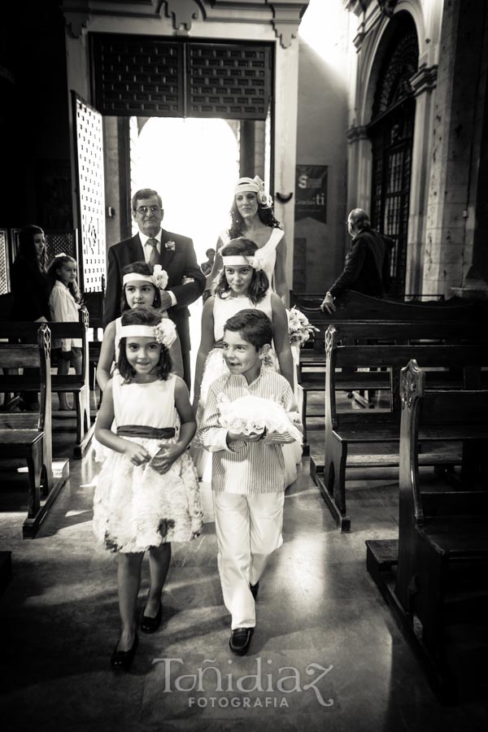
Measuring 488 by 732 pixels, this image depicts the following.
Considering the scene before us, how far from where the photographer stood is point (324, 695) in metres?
2.24

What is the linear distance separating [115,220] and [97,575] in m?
11.2

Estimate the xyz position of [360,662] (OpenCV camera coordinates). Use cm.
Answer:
(48, 123, 243)

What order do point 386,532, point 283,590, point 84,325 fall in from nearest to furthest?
point 283,590, point 386,532, point 84,325

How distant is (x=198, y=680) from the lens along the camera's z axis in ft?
7.57

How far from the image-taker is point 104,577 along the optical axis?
10.1 ft

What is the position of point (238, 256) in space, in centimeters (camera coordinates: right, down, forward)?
(-3, -58, 312)

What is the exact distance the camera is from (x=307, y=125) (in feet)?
46.1

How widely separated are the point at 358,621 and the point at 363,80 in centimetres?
1269

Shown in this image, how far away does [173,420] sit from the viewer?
252cm

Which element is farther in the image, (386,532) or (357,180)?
(357,180)

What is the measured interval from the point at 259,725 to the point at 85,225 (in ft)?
20.1

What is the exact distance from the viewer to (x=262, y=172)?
46.6 ft

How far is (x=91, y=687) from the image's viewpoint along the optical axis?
7.38ft

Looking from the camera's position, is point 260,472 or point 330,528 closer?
point 260,472

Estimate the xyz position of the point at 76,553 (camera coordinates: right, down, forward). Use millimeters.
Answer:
(-951, 1062, 3332)

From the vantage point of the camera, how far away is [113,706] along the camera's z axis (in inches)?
85.0

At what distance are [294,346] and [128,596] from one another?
93.7 inches

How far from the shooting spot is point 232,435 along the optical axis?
7.73ft

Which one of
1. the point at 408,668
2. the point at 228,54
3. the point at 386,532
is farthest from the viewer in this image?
the point at 228,54

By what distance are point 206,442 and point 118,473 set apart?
15.2 inches

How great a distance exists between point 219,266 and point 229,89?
14.5 feet

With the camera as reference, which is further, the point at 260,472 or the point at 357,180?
the point at 357,180
